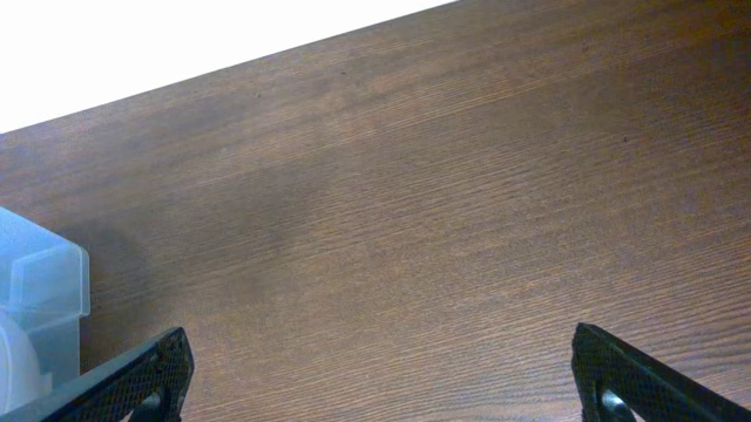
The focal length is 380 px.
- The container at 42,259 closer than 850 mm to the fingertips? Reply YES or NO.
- YES
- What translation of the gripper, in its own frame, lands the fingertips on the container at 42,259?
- left by 318 mm, down by 123 mm and forward by 235 mm
